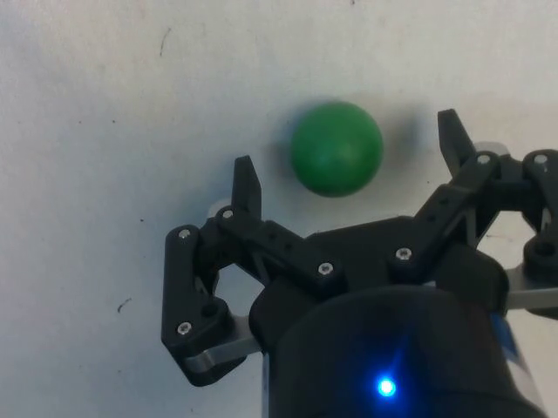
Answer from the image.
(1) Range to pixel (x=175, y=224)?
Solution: Maybe 0.288 metres.
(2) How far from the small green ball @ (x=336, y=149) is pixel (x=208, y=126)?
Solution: Roughly 0.067 metres in a straight line.
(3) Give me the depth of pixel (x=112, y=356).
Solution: I'd say 0.358 metres.
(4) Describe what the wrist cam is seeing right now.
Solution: A black two-finger gripper with a lit blue LED reaches in from the bottom of the frame. A green ball sits between its fingers on a whitish surface with a few dark specks and scratches.
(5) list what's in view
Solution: A green ball, a black robot gripper with a blue light, and a whitish, marked surface.
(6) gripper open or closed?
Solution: Open
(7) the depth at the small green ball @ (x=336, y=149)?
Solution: Roughly 0.219 metres.
